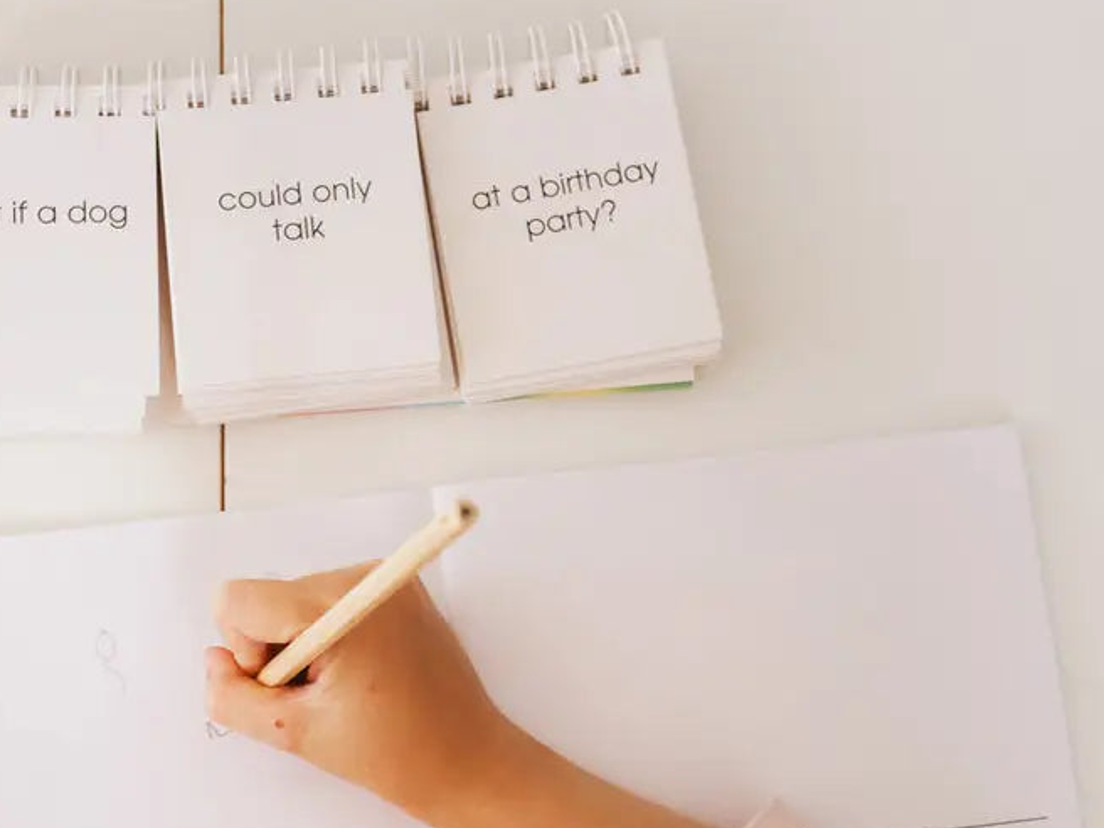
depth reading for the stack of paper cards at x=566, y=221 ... 22 inches
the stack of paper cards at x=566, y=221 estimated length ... 4 inches
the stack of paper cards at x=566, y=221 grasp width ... 3 inches
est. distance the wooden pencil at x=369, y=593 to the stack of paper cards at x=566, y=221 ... 7 inches
